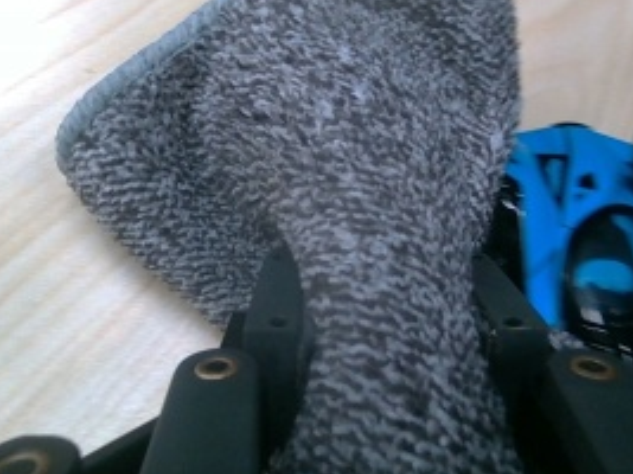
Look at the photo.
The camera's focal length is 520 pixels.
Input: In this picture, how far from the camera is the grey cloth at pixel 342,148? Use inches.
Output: Somewhere near 3.3 inches.
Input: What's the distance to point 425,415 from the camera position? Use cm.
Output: Estimated at 6.3 centimetres.
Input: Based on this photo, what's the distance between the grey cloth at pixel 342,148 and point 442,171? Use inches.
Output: I get 0.7 inches.
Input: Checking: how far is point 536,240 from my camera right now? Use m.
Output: 0.107 metres, roughly.
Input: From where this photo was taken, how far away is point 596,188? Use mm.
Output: Roughly 120 millimetres.
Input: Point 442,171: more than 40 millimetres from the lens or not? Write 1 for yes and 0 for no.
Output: 1
